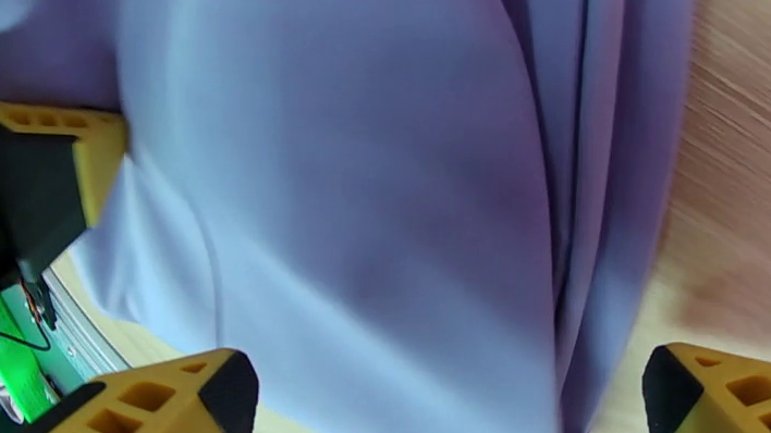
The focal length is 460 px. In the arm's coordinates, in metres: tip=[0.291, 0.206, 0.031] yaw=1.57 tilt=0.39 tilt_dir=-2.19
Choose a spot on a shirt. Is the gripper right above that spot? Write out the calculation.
Shirt: pixel (651, 84)
Going straight down, the gripper lands at: (479, 328)
Offset right in the picture ≈ 0.035 m
Offset up in the picture ≈ 0.061 m
Picture right, in the arm's axes = (cos(yaw), sin(yaw)) = (cos(1.57), sin(1.57)) = (0.001, 1.000)
Picture up, in the arm's axes = (-sin(yaw), cos(yaw)) = (-1.000, 0.001)
Move = offset right × picture right + offset up × picture up = 0.035 × (0.001, 1.000) + 0.061 × (-1.000, 0.001) = (-0.061, 0.035) m
Goal = tip + move = (0.291, 0.206) + (-0.061, 0.035) = (0.230, 0.241) m
Distance to move = √((-0.061)² + 0.035²) = 0.070 m
Lined up (within 0.02 m)? 0.070 ≥ 0.02, so no
